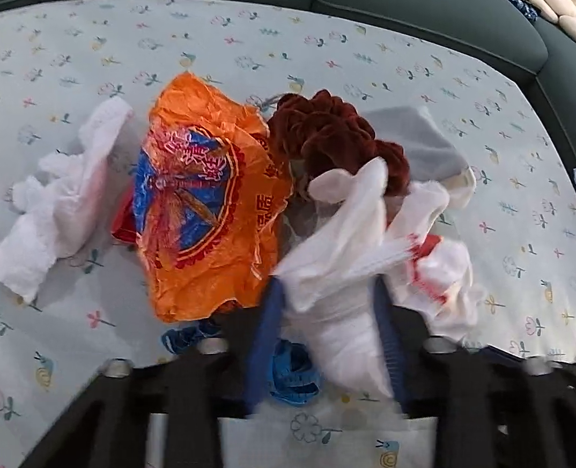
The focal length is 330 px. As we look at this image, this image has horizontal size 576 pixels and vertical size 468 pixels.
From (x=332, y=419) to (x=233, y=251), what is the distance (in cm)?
10.4

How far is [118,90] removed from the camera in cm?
21.7

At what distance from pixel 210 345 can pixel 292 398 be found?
0.090 metres

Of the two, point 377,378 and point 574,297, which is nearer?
point 377,378

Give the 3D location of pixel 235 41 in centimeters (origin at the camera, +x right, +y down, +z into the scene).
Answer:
(-5.2, -17.3, 26.3)

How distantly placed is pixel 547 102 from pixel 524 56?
144 mm

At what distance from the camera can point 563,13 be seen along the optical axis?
0.694 m

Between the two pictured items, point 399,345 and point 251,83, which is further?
point 251,83

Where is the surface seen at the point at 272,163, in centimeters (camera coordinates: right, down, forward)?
(-0.8, -3.6, 16.9)

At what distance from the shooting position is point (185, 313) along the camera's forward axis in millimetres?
139

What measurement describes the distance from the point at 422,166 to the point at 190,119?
5.27 inches

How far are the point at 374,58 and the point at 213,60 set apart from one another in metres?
0.159

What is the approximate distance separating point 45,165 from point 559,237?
0.420 meters

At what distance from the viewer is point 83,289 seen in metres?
0.159

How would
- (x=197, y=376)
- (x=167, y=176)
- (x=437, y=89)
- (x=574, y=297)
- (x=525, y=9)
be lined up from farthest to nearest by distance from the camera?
(x=525, y=9) > (x=437, y=89) > (x=574, y=297) > (x=167, y=176) > (x=197, y=376)

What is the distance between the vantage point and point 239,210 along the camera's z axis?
17.4 cm

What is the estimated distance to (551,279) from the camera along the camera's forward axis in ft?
0.712

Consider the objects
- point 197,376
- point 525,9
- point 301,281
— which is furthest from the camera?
point 525,9

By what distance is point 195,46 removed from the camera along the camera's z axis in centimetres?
25.2

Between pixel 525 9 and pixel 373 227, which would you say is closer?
pixel 373 227

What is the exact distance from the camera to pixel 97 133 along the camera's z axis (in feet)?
0.568

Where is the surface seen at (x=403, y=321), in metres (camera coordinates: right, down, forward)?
(0.033, 0.027, 0.091)

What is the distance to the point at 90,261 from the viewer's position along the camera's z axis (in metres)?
0.166
